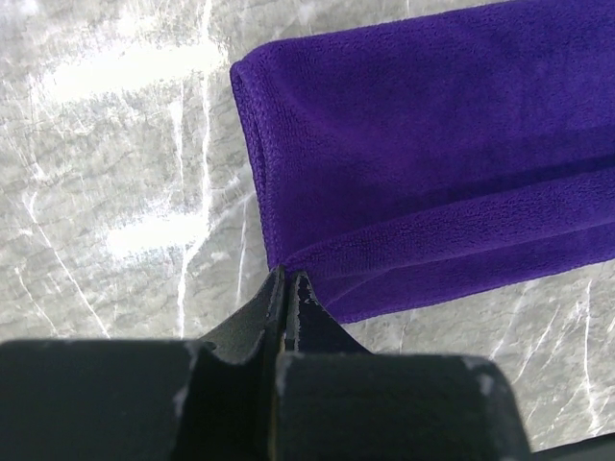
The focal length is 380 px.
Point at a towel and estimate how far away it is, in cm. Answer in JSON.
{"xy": [432, 153], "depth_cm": 18.3}
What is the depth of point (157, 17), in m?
0.155
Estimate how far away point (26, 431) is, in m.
0.029
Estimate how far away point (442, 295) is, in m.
0.213
